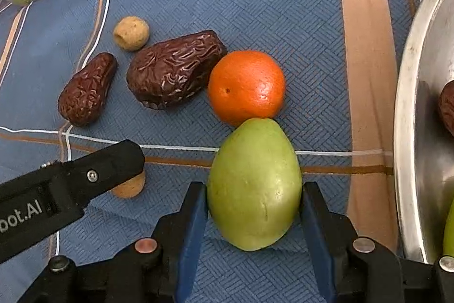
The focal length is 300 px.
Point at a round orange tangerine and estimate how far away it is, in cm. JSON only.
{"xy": [246, 87], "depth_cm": 12.3}
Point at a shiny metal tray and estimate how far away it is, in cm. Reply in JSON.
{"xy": [411, 82], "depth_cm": 9.4}
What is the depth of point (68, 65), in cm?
21.3
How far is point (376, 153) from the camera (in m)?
0.119
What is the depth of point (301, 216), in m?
0.107
